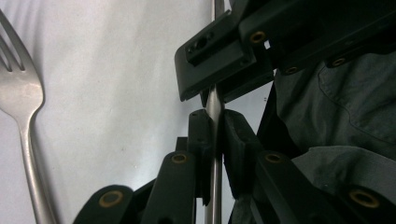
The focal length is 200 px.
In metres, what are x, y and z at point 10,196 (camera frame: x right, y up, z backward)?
(-0.106, -0.048, -0.115)

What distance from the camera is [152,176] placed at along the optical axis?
13.5 centimetres

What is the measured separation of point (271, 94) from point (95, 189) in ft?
0.593

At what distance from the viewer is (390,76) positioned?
0.207m

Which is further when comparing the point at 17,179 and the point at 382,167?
the point at 382,167

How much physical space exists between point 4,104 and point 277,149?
0.737ft

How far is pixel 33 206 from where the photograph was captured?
0.118 metres

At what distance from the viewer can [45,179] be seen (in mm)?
118

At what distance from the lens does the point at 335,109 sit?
8.76 inches

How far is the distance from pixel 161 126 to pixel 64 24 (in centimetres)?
8.3

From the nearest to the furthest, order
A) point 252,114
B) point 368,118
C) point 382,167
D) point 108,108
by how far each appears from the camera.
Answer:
point 108,108 < point 252,114 < point 382,167 < point 368,118

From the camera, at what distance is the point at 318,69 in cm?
22.9

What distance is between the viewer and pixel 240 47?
3.43 inches

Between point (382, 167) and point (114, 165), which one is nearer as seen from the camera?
point (114, 165)

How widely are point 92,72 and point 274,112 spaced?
0.581ft

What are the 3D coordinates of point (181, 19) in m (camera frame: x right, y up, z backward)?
(-0.011, 0.062, -0.135)

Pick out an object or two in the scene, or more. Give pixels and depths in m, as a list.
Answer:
- slim silver metal utensil handle (214, 105): 0.091 m

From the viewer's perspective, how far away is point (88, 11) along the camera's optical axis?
0.121 meters
